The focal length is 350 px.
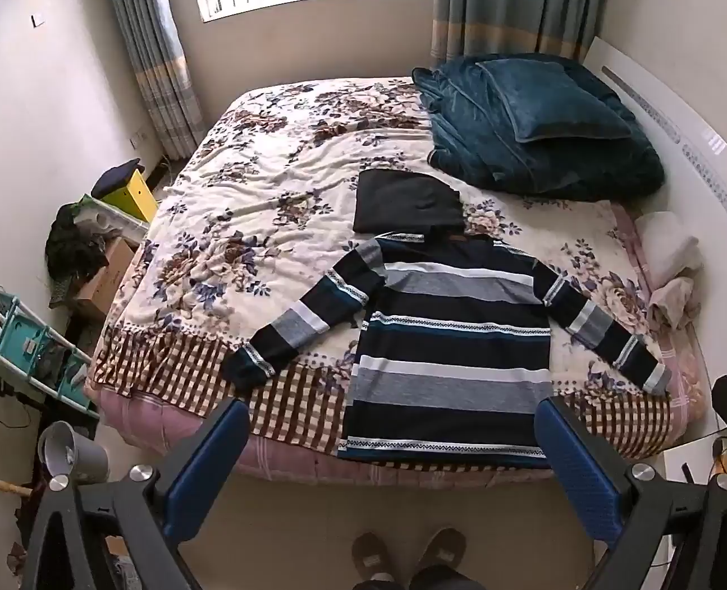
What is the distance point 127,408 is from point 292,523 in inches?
25.45

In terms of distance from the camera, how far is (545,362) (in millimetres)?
707

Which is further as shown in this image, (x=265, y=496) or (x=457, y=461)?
(x=265, y=496)

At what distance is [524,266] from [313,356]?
0.587 m

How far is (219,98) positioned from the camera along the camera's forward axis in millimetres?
1941

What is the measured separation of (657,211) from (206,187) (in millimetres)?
1716

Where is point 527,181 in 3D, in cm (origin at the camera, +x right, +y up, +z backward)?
(49.8, 35.3, -94.3)

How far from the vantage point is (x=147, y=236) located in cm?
109.0

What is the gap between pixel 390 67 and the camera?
1719mm

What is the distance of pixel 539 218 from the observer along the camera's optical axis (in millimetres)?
981

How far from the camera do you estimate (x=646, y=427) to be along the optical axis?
0.596m

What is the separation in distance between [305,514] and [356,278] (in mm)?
806

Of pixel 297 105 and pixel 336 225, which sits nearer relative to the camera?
pixel 336 225

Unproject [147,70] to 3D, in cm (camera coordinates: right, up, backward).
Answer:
(-143.4, 143.5, -156.4)

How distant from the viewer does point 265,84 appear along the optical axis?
186.0 cm

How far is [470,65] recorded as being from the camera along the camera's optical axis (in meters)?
1.259

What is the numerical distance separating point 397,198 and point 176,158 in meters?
2.070

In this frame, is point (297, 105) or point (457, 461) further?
point (297, 105)

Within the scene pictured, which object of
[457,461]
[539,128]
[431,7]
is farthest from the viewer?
[431,7]

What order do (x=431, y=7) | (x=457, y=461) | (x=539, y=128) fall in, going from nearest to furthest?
(x=457, y=461), (x=539, y=128), (x=431, y=7)

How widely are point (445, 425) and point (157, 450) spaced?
2.484ft

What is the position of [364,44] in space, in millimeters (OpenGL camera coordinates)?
(-28, 1432, -1609)

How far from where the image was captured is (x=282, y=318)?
799 mm
